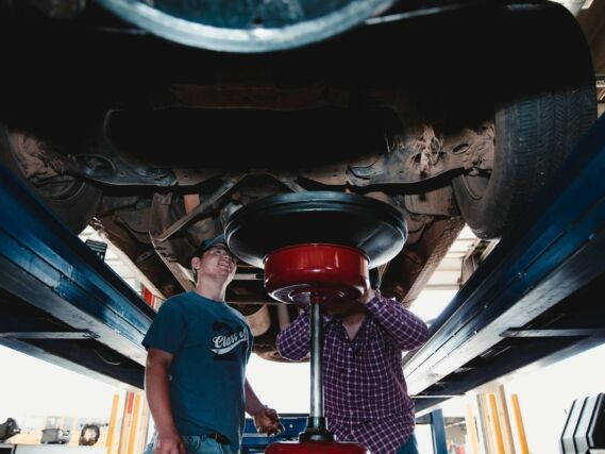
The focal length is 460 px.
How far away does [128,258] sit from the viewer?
1.91m

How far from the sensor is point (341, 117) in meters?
1.60

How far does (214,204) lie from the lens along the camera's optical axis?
1609 millimetres

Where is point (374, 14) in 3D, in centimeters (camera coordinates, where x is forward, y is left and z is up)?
(40, -6, 18)

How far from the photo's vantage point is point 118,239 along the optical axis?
5.94 feet

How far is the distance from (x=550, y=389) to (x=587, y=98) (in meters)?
3.76

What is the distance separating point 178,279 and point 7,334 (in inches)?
30.3

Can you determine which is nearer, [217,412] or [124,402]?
[217,412]

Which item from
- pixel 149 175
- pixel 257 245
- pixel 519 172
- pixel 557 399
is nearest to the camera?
pixel 257 245

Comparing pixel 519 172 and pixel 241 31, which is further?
pixel 519 172

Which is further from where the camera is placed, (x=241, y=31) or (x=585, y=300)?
(x=585, y=300)

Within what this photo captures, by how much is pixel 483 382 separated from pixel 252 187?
4.02 ft

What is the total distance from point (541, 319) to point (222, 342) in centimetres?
82

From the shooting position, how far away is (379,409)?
3.51 ft

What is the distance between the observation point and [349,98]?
1.25 meters

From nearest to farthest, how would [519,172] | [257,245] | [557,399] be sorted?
[257,245] → [519,172] → [557,399]

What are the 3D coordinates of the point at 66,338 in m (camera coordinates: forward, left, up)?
(1.46, 0.75, -0.36)

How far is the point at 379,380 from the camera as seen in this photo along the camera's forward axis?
1090 millimetres

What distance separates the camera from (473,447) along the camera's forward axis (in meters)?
4.59

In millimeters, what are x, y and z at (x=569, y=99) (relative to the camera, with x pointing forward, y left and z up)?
(1118, -631, 302)

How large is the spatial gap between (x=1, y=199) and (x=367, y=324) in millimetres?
823

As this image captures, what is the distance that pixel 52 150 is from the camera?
1383 mm

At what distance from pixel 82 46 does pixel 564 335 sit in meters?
1.44
